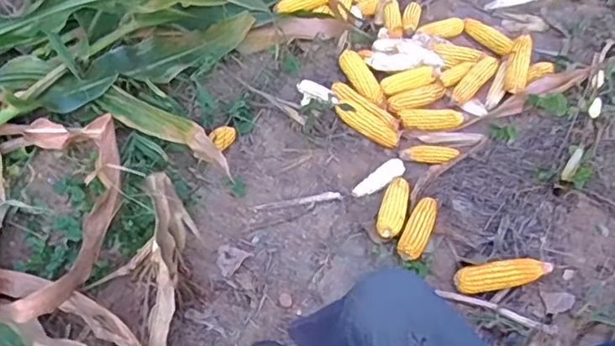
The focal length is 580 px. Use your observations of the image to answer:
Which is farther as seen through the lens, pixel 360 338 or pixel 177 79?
pixel 177 79

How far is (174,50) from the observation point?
1492 mm

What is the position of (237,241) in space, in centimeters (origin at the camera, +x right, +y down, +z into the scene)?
(-14.9, 14.5, 123.0)

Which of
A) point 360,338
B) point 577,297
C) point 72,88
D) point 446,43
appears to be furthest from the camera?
point 446,43

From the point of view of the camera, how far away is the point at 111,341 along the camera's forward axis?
0.97 metres

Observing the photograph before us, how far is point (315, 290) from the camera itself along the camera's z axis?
1177 mm

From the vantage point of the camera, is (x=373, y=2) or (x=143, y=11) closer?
(x=143, y=11)

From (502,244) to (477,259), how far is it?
0.224ft

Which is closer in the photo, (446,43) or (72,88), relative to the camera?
(72,88)

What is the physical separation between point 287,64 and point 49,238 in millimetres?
798

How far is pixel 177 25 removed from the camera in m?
1.59

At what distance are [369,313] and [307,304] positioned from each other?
0.59m

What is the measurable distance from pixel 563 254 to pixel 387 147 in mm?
483

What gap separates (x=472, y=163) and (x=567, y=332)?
0.49 metres

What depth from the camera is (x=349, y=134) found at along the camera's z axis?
1.47m

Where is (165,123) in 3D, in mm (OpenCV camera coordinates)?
(-311, -109, 1264)

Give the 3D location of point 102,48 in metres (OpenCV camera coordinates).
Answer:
(-0.504, -0.308, 1.428)

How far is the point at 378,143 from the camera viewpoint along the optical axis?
58.08 inches

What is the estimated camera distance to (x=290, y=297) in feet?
3.79

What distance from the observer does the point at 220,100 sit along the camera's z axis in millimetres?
1480

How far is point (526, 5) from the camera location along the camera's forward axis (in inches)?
82.01

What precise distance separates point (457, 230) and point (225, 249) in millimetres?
499

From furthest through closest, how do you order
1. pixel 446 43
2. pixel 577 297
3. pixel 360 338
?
pixel 446 43
pixel 577 297
pixel 360 338
